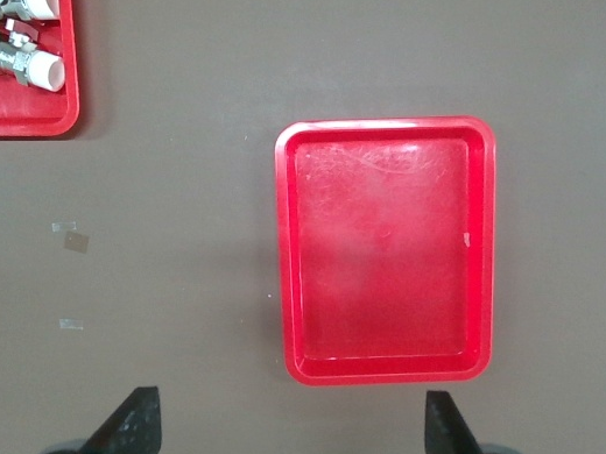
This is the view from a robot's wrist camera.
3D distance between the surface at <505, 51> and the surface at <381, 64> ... 153 millimeters
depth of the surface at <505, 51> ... 544 millimeters
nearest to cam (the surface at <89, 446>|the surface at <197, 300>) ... The surface at <89, 446>
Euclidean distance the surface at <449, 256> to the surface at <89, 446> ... 524 millimeters
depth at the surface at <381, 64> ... 554 millimeters
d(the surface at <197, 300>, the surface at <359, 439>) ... 295 millimeters
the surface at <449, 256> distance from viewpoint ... 579 millimeters
